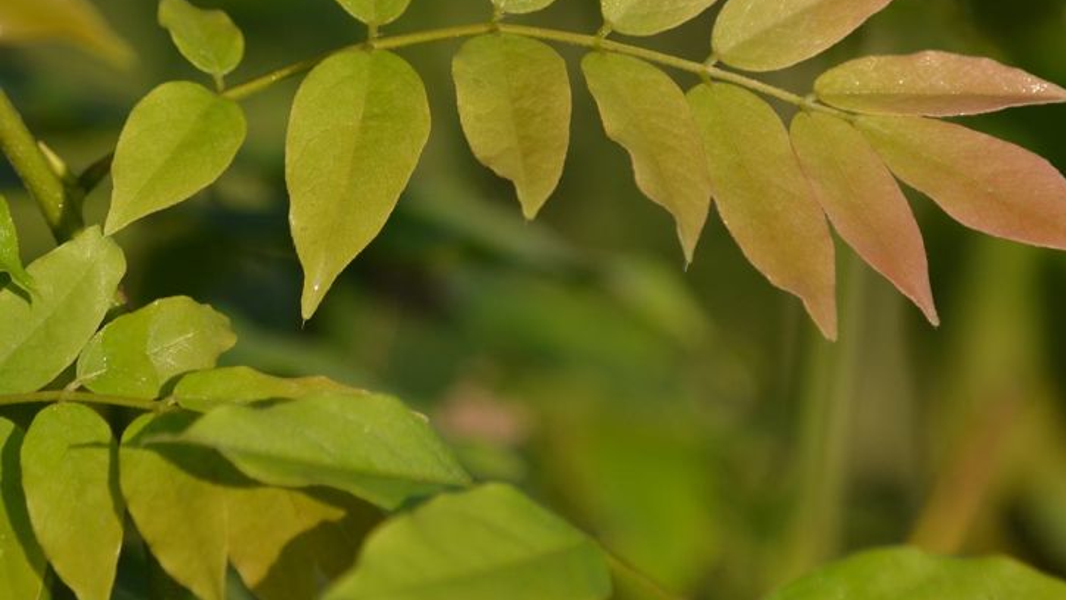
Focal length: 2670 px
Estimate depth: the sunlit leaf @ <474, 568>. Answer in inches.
15.0 in
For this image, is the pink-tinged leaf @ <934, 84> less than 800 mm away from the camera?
yes
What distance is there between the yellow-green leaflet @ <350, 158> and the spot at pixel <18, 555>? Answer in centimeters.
7.9 cm
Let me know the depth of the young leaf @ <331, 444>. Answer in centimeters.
39.4 cm
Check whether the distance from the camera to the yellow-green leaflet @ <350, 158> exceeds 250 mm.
yes
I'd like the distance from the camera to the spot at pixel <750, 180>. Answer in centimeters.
42.0 cm
